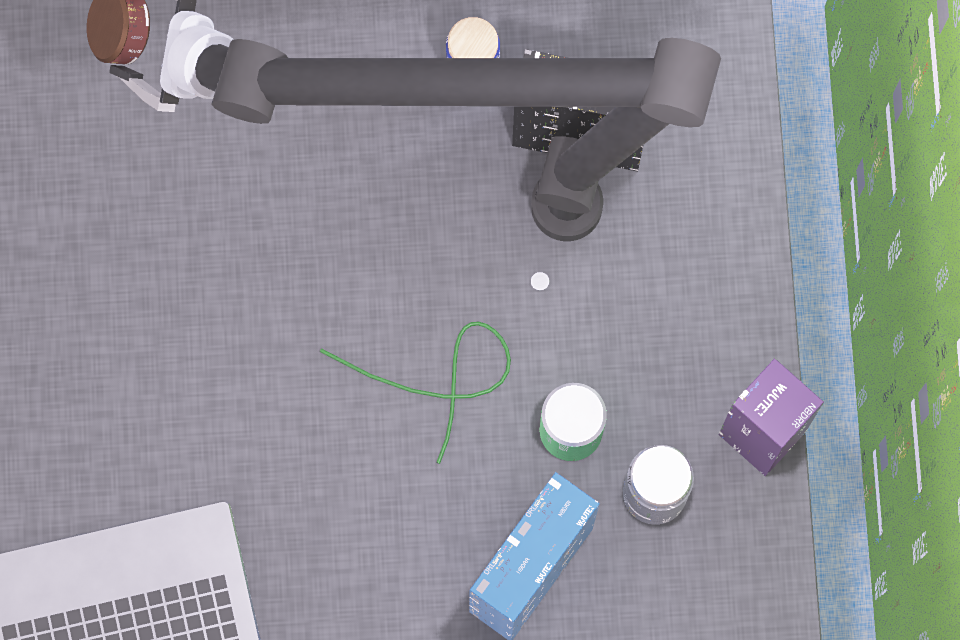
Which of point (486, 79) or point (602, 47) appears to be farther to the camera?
point (602, 47)

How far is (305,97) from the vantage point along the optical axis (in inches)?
129.76

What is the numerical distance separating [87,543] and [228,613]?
18.4cm

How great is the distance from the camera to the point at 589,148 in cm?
343.6

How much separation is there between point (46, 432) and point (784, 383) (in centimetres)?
86.8

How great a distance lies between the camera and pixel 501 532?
3.694 metres

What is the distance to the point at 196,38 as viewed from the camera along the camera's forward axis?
3377 mm

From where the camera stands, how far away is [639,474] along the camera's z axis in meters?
3.572

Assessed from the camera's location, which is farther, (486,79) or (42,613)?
(42,613)

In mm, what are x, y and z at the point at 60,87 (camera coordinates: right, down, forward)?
(-502, -278, 3802)

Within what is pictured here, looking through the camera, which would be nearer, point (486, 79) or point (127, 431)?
point (486, 79)

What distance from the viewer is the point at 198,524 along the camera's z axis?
3.683 meters

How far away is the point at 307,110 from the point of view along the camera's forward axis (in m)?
3.797

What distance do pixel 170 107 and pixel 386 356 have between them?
447 mm

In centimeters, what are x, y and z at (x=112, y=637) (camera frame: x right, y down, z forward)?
(-42.3, 36.5, 365.5)

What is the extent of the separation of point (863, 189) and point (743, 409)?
938mm

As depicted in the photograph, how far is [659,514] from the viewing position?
361.2cm
